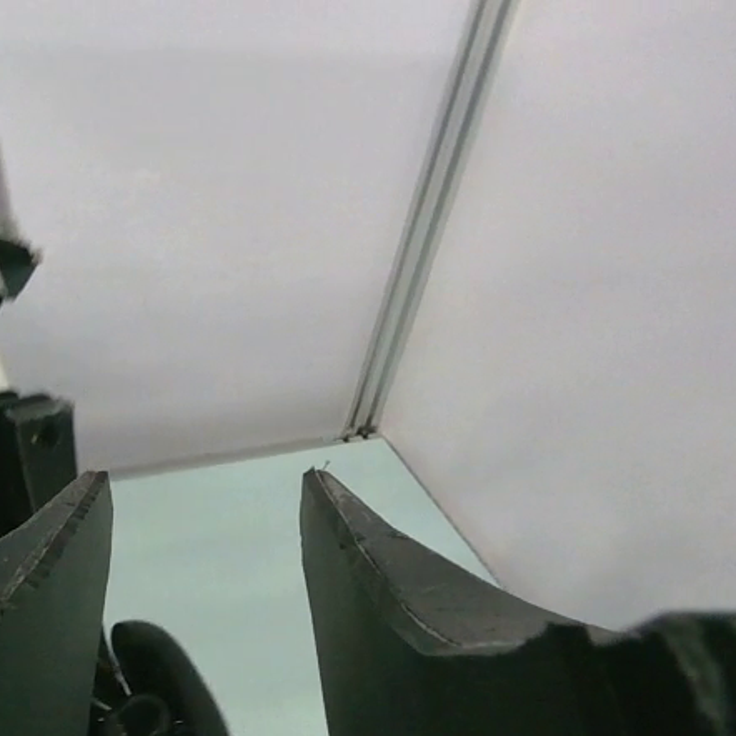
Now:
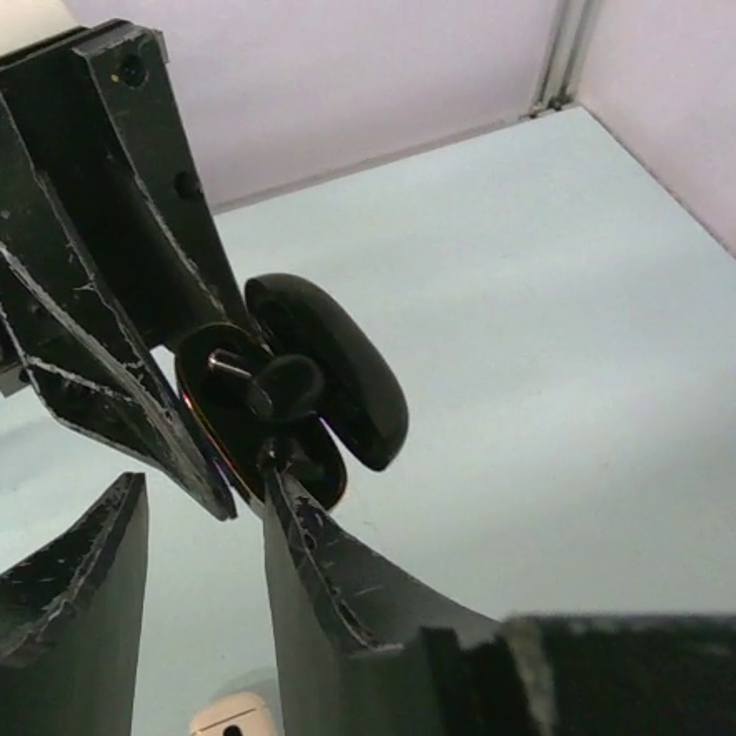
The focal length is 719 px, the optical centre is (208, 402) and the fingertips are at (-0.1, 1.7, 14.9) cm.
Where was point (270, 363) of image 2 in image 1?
[127, 701]
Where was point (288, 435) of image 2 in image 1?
out of view
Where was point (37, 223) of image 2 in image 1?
out of view
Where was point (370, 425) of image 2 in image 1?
out of view
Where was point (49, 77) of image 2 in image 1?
out of view
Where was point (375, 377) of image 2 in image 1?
[208, 716]
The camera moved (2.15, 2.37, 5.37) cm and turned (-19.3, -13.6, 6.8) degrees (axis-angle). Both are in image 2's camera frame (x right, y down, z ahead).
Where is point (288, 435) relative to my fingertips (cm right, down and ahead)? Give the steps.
In image 1: out of view, so can't triangulate
Depth ≈ 15.9 cm
Right of the camera = (x - centre x) · depth / focal length = (288 - 208) · 15.9 / 719 = 1.8 cm
Down from the camera = (y - centre y) · depth / focal length = (435 - 402) · 15.9 / 719 = 0.7 cm
From the fingertips = (right, down, depth) - fingertips = (1.8, 0.7, 15.9) - (-0.1, 1.7, 14.9) = (1.9, -1.0, 1.0) cm
Between the fingers? maybe
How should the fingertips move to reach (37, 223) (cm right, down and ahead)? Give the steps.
In image 1: out of view, so can't triangulate
Depth ≈ 18.2 cm
Right of the camera = (x - centre x) · depth / focal length = (37 - 208) · 18.2 / 719 = -4.3 cm
Down from the camera = (y - centre y) · depth / focal length = (223 - 402) · 18.2 / 719 = -4.5 cm
From the fingertips = (right, down, depth) - fingertips = (-4.3, -4.5, 18.2) - (-0.1, 1.7, 14.9) = (-4.2, -6.2, 3.3) cm
Between the fingers? no
